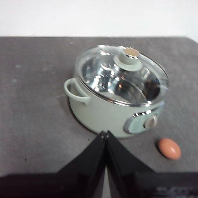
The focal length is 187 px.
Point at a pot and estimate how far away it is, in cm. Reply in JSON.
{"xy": [110, 103], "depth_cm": 38.0}
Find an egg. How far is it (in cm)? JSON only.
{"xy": [170, 148], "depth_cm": 46.3}
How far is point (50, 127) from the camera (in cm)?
46.5
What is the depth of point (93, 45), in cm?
80.9
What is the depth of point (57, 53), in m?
0.71
